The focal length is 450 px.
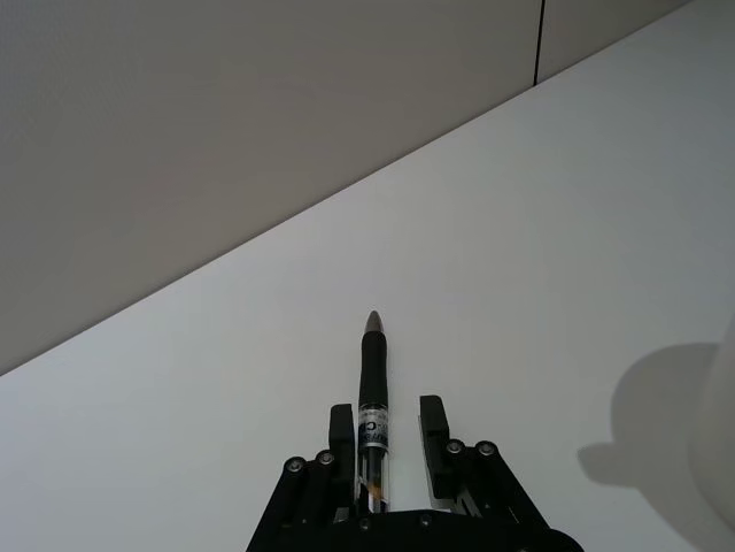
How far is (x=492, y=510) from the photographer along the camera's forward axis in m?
0.132

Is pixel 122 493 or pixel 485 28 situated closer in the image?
pixel 122 493

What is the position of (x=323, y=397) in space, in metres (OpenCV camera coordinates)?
(-0.020, 0.055, 0.195)

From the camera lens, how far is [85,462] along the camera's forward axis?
0.179 metres

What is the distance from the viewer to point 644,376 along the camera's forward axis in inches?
7.72

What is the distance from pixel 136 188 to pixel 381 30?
174 mm

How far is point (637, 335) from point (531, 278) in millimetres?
55

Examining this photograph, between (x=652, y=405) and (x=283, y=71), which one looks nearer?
(x=652, y=405)

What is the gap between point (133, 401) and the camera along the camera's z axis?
0.197 m

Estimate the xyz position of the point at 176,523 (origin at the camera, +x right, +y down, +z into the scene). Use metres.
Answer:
(-0.070, 0.092, 0.162)

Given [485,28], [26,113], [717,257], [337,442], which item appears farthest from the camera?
[485,28]

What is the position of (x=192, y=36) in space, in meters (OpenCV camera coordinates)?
(-0.084, -0.111, 0.213)

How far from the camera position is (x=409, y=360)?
0.205 metres

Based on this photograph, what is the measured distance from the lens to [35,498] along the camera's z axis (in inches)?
6.71

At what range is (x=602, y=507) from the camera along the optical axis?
0.161 meters

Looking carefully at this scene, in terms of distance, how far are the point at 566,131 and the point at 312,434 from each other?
0.945ft

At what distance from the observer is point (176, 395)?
0.652ft

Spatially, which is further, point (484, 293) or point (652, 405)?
point (484, 293)

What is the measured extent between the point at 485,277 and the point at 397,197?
3.39 inches

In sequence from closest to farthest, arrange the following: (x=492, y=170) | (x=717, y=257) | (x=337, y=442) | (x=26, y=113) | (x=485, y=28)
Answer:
(x=337, y=442)
(x=26, y=113)
(x=717, y=257)
(x=492, y=170)
(x=485, y=28)

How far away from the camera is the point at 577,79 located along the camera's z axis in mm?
398

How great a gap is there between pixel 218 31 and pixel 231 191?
0.084 metres

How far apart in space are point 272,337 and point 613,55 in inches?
16.66
